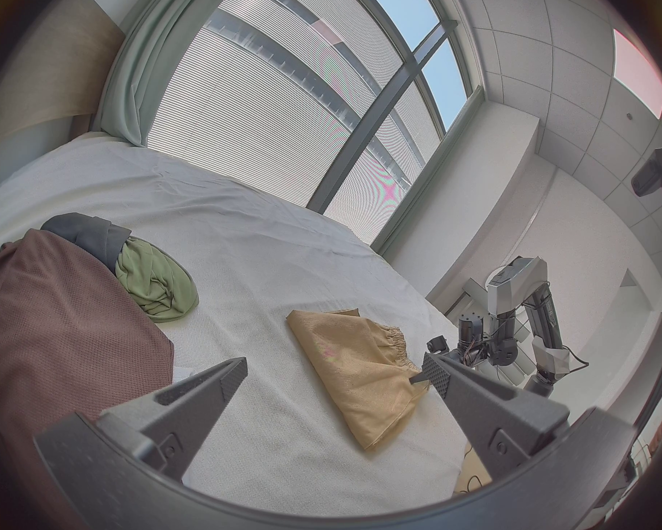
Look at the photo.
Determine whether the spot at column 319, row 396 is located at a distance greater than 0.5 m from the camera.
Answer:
no
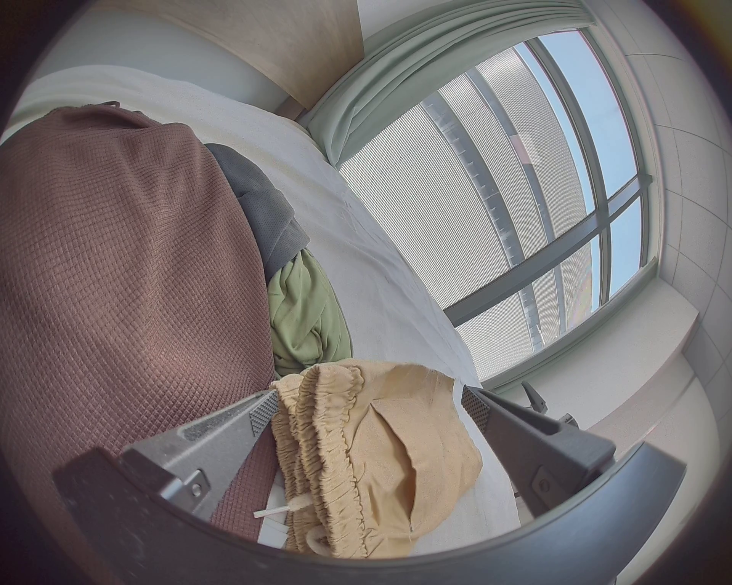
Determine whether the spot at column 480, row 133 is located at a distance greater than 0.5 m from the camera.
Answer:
yes
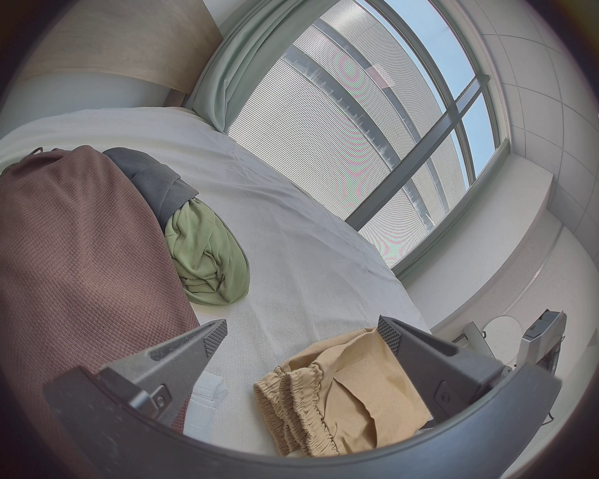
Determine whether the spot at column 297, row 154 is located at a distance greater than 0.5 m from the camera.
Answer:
yes
